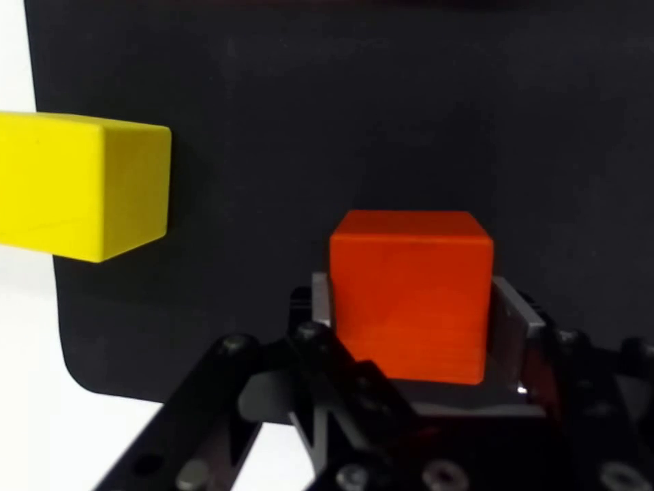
Q: Find the distance between the black mat located at (268, 110) and the camera. (in cm)
A: 20.9
Q: What's the spatial distance between pixel (73, 228) and the red cube located at (409, 292)? (in cm)
A: 12.1
Q: For this photo, is the red cube located at (409, 292) or pixel (355, 92) closer to the camera?
A: red cube located at (409, 292)
Q: Pixel (648, 71) to the yellow cube located at (63, 185), how far? (in cm)
A: 21.5
Q: Depth estimate for the yellow cube located at (63, 185), please. (in cm)
A: 17.6
Q: Does pixel (59, 470) lie beyond 20 cm of the camera? Write 1 for yes and 0 for no.
A: 1
Q: What's farther from the viewpoint: pixel (271, 300) or pixel (648, 71)?
A: pixel (271, 300)
Q: Next, the distance between pixel (355, 92) and the black mat located at (268, 110). (in cm)
A: 3.7
